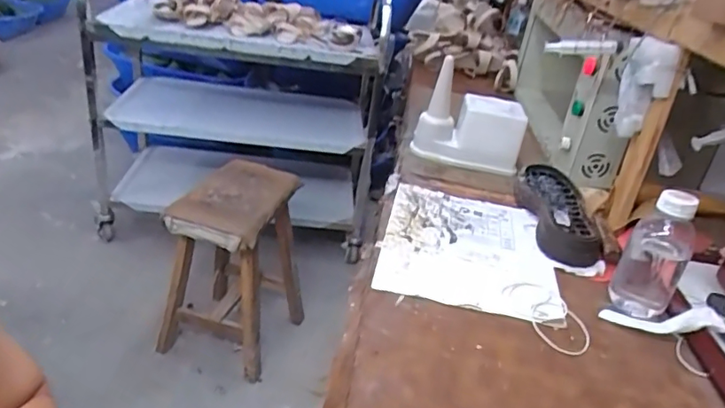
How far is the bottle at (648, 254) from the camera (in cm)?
67.5
